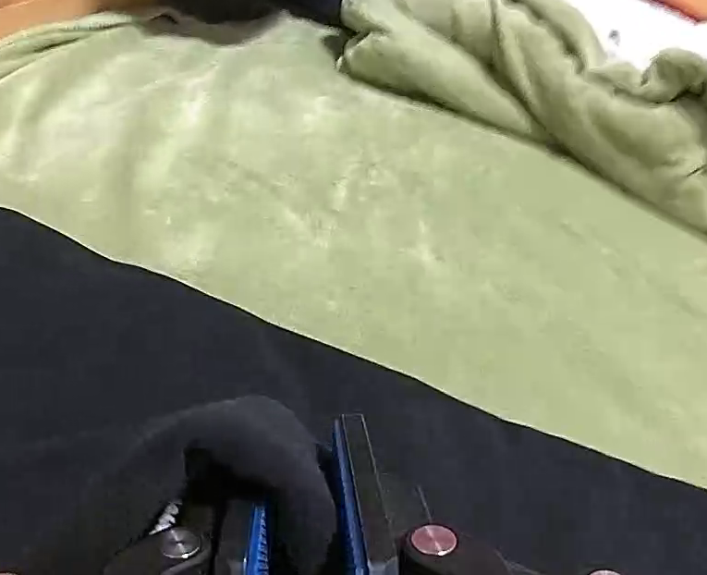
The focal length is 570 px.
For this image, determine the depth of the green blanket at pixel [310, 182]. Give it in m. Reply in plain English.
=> The estimated depth of the green blanket at pixel [310, 182] from the camera is 0.373 metres.
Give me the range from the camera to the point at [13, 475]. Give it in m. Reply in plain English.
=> The depth of the point at [13, 475] is 0.155 metres.
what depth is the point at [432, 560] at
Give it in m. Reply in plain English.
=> The range from the camera to the point at [432, 560] is 0.072 metres.
